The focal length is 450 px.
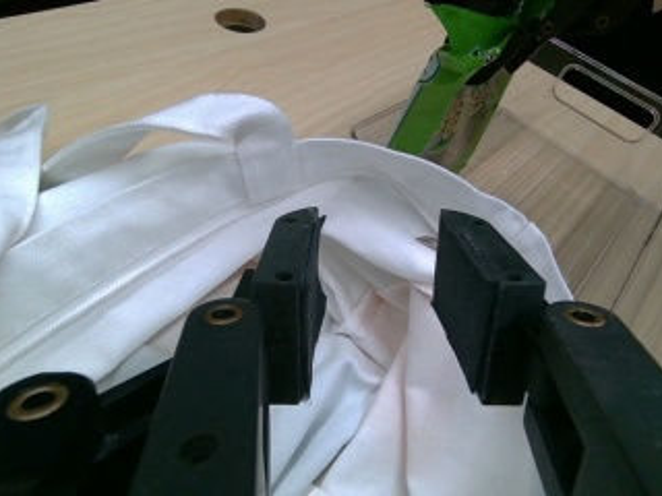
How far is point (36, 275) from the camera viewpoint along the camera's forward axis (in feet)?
0.519

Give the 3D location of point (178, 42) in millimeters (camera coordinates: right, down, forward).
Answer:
(-134, -181, 400)

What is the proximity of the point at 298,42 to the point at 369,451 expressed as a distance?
0.382 m

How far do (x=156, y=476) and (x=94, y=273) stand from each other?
0.142 meters

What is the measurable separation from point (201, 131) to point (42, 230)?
0.224 ft

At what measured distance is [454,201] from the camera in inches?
7.55

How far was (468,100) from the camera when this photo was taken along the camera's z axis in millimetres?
235

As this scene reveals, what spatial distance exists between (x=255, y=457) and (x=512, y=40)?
22.1 cm

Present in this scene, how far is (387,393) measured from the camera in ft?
0.685

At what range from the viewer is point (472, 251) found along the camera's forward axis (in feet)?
0.302

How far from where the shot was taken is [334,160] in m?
0.194

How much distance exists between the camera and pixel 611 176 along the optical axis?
15.64 inches

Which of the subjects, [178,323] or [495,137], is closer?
[178,323]

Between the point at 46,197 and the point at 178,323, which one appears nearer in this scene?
the point at 46,197

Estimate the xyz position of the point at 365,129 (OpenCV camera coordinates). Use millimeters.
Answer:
(29, -99, 374)

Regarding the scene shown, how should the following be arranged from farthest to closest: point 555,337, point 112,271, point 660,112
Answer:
1. point 660,112
2. point 112,271
3. point 555,337

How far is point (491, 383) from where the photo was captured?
85 millimetres

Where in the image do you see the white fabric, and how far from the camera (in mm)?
[121,271], 177 mm
